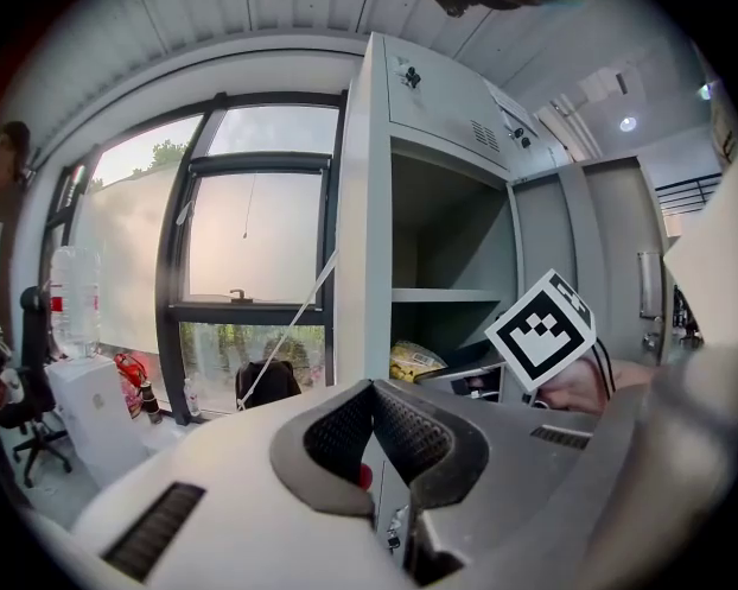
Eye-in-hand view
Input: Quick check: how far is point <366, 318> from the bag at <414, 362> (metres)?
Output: 0.097m
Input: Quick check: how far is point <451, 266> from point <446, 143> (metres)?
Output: 0.313m
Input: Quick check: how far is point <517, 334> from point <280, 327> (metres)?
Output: 0.917m
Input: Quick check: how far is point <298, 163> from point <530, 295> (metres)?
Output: 1.113m
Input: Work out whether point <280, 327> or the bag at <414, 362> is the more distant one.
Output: Point <280, 327>, it's more distant.
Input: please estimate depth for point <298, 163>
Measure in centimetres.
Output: It's 80.1cm away.
